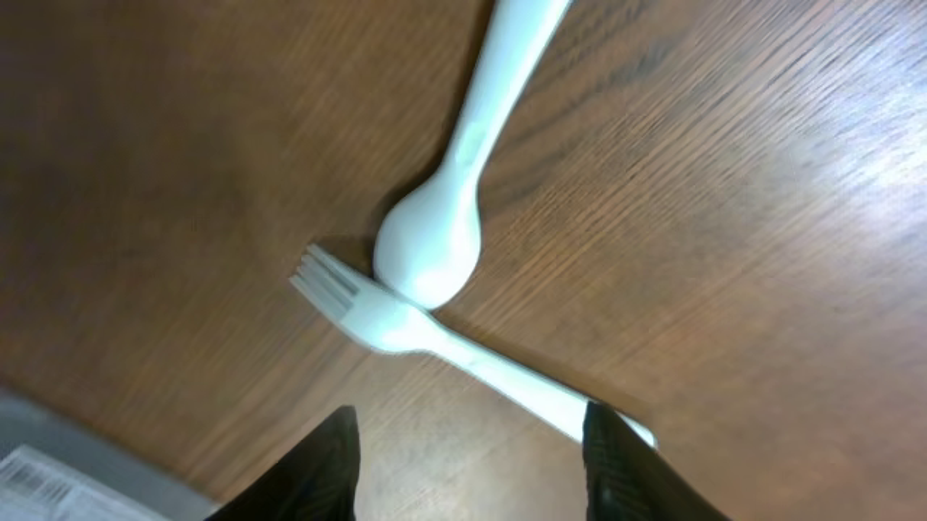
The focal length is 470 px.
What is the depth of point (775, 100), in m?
0.133
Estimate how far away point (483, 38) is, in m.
0.133
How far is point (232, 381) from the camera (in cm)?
20.1
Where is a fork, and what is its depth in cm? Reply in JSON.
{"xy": [378, 319], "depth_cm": 16.6}
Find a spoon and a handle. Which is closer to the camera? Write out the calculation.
Spoon: at (426, 251), depth ≈ 15.4 cm
Handle: at (500, 57), depth ≈ 13.3 cm
Comparison: 13.3 < 15.4
Closer to the camera: handle
